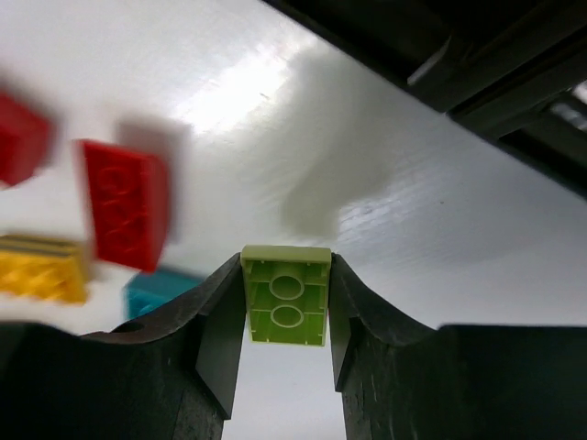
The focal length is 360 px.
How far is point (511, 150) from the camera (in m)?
0.114
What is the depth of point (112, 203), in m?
0.160
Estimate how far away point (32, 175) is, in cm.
17.4
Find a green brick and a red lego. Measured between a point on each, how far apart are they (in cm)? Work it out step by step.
Green brick: at (286, 277), depth ≈ 14.3 cm
Red lego: at (127, 181), depth ≈ 15.2 cm
Difference in the image plane ≈ 7.9 cm
Depth difference = 15.2 - 14.3 = 0.9 cm
Total distance = √(difference in the image plane² + depth difference²) = √(7.9² + 0.9²) = 8.0 cm
